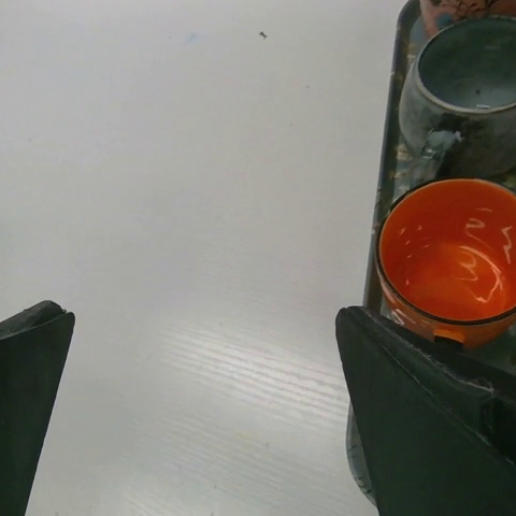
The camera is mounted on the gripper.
### If detections are sorted by top-left-origin y in ascending order, which comes first, the orange mug at pixel (462, 231) or the grey mug at pixel (481, 86)?
A: the grey mug
B: the orange mug
A

### Would the grey mug at pixel (481, 86) mostly fit inside a crop of the image's left half?
A: yes
B: no
B

### Would the grey mug at pixel (481, 86) have a smaller row number than the orange mug at pixel (462, 231) in an image array where row 0 is the top?
A: no
B: yes
B

